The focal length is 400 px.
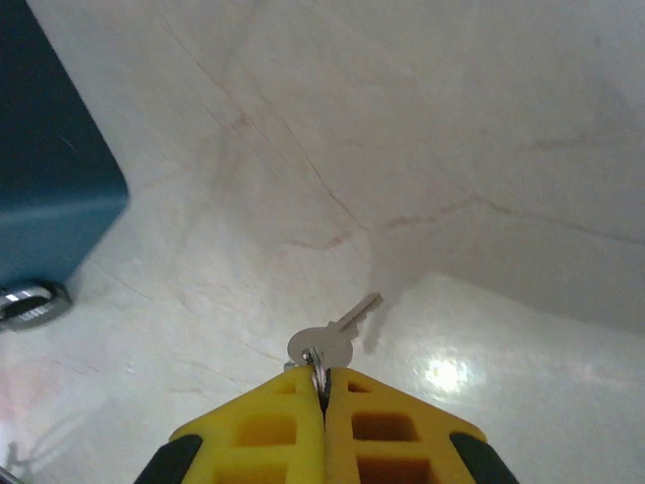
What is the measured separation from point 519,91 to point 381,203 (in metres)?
0.05

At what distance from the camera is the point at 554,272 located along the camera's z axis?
0.330 ft

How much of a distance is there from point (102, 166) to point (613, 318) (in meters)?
0.19

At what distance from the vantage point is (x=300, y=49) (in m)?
0.12

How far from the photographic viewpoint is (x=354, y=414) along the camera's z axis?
70mm

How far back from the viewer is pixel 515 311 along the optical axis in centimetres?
10.8

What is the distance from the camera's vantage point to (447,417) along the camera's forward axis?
6.7cm

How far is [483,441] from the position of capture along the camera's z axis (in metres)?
0.06

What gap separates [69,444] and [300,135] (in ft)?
1.01

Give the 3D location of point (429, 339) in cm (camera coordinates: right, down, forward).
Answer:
(3.5, 3.0, 12.3)

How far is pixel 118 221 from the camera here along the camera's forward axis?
0.639 feet

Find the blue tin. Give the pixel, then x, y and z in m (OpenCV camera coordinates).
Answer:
[49,172], at (-0.106, -0.028, 0.156)

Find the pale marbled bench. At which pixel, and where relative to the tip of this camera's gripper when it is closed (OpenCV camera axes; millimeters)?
[454,152], offset (35, -60, 14)

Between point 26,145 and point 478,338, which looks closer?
point 478,338

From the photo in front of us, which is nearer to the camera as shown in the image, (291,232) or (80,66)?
(291,232)

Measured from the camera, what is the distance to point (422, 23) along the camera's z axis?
0.338 feet

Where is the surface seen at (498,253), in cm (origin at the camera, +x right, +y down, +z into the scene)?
(4.9, 0.3, 10.7)

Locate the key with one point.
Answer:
[337,335]

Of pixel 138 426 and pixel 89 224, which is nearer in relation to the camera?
pixel 89 224

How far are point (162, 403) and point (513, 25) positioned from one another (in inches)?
8.84
